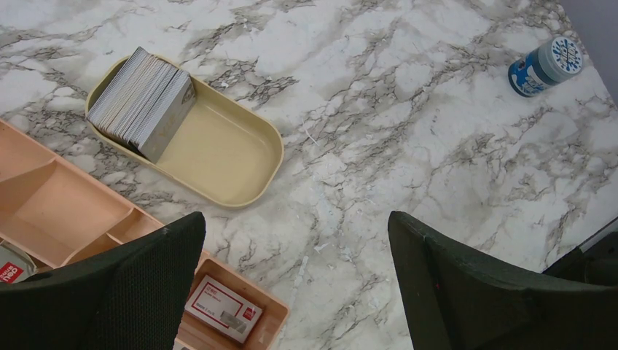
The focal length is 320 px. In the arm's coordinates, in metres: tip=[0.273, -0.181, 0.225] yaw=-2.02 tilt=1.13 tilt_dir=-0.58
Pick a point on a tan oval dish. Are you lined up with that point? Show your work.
Tan oval dish: pixel (221, 157)
Where the gripper would land if lowered vertically: (252, 239)
Error right in the picture ≈ -0.038 m
Error up in the picture ≈ 0.090 m
Picture right, in the arm's axes = (cos(yaw), sin(yaw)) = (cos(-2.02), sin(-2.02)) = (-0.434, -0.901)
Picture up, in the arm's axes = (-sin(yaw), cos(yaw)) = (0.901, -0.434)
Move = error right · picture right + error up · picture up = -0.038 · (-0.434, -0.901) + 0.090 · (0.901, -0.434) = (0.098, -0.005) m
Target = tip + move = (0.273, -0.181) + (0.098, -0.005) = (0.371, -0.186) m
Distance to move = √(0.098² + (-0.005)²) = 0.098 m
Lined up (within 0.02 m)? 0.098 ≥ 0.02, so no
